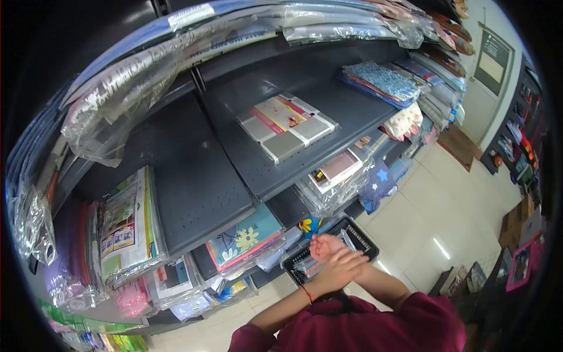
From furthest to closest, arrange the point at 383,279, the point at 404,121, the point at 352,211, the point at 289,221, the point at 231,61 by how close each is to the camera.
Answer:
the point at 352,211
the point at 404,121
the point at 289,221
the point at 383,279
the point at 231,61

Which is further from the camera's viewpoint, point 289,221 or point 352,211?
point 352,211

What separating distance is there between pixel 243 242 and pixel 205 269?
252 mm

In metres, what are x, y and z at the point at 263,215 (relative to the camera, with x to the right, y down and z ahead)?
(-0.061, 0.158, 0.658)

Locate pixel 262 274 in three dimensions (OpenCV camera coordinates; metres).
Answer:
(-0.120, 0.724, 1.136)

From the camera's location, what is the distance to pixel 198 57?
166mm

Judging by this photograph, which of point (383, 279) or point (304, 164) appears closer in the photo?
point (383, 279)

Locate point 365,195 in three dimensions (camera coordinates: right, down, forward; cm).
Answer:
(52.6, 13.8, 100.8)

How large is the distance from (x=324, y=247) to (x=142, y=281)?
79.7 cm

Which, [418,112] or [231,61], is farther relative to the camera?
[418,112]

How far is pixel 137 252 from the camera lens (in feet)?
1.017

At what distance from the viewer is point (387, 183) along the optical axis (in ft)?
3.284

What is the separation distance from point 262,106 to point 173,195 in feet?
1.451

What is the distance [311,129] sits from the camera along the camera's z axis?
52.4 centimetres

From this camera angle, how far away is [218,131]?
2.002 feet

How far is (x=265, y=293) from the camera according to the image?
1.085 metres

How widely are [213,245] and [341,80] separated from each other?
0.929 m

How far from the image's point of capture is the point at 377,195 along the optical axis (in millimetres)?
967

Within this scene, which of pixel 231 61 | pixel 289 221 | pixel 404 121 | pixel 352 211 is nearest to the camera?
pixel 231 61

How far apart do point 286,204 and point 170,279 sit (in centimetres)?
60.9

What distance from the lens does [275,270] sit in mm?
1132

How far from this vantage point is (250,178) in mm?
483

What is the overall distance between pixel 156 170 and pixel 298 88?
770 millimetres
